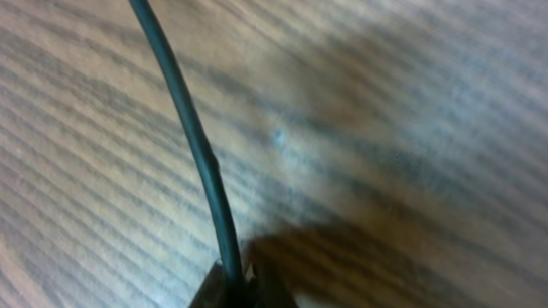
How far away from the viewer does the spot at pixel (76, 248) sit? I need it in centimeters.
11.8 centimeters.
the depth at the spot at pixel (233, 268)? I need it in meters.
0.082 meters.
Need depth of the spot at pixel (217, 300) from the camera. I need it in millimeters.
68 millimeters.
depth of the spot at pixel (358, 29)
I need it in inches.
3.7 inches.
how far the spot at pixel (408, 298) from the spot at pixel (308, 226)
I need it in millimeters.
34 millimeters.
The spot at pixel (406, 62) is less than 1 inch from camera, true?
No.
